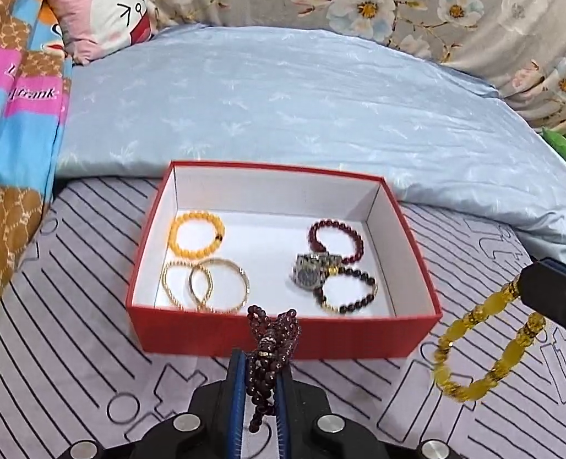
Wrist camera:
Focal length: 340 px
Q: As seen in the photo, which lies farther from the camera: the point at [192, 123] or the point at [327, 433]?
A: The point at [192, 123]
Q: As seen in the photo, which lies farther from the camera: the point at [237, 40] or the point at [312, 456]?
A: The point at [237, 40]
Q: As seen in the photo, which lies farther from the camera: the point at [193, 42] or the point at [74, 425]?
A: The point at [193, 42]
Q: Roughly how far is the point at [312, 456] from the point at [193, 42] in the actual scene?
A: Approximately 977 mm
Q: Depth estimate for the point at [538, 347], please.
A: Approximately 292 mm
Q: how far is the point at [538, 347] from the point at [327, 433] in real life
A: Approximately 372 mm
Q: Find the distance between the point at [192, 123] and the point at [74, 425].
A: Approximately 398 mm
